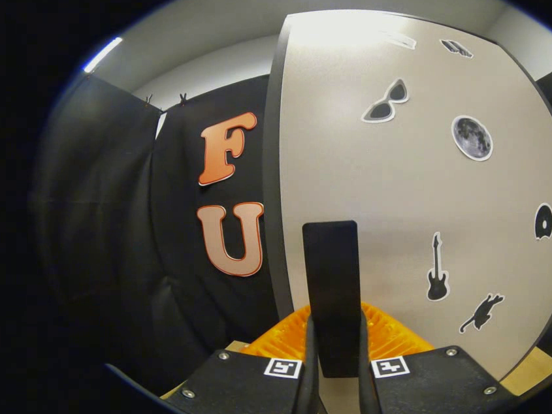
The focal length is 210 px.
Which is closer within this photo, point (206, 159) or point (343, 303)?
point (343, 303)

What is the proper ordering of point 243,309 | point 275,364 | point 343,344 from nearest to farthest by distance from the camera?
point 275,364 < point 343,344 < point 243,309

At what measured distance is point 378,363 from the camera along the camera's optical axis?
0.178 ft

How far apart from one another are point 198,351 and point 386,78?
1.239 m

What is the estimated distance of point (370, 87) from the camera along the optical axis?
14.4cm

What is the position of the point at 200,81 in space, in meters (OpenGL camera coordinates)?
(-0.576, 0.925, -1.114)

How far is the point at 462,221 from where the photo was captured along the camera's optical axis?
0.117m

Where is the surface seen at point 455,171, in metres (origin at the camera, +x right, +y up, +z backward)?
(0.134, 0.035, -0.120)

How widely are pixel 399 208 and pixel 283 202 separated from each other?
3.35 inches

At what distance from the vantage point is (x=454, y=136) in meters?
0.120

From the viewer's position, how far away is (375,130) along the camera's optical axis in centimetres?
14.1

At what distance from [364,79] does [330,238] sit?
0.521ft

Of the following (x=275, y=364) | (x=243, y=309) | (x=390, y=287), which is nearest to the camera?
(x=275, y=364)

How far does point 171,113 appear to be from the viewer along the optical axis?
110.4 cm

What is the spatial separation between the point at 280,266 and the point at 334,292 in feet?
0.183

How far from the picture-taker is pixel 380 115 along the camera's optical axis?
140 mm

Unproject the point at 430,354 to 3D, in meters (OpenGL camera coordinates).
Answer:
(0.054, -0.068, -0.047)

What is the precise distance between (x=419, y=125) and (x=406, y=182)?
5.8cm

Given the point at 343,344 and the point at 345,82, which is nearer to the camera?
the point at 343,344

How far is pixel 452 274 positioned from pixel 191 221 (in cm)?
91.6

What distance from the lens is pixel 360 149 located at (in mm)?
144

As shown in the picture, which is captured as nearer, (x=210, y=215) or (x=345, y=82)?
(x=345, y=82)

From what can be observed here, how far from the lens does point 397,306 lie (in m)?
0.129
